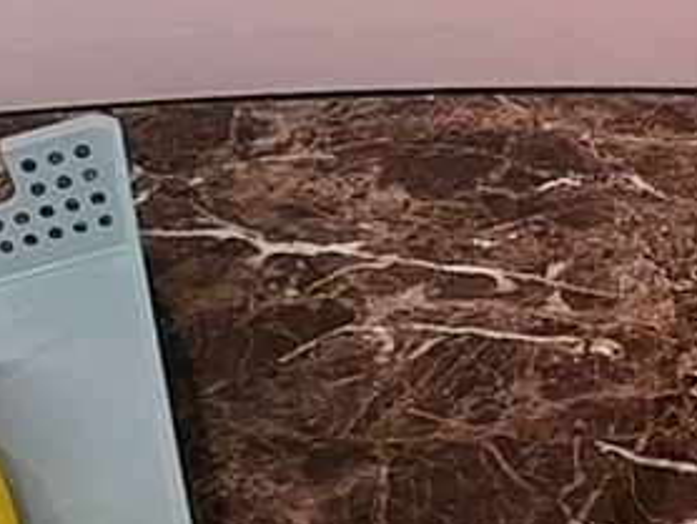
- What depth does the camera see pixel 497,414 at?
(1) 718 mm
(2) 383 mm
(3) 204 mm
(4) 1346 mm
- (2) 383 mm
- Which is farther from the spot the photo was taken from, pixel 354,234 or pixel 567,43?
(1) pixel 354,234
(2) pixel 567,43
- (2) pixel 567,43
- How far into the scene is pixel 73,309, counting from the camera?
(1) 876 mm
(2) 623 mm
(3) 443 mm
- (3) 443 mm
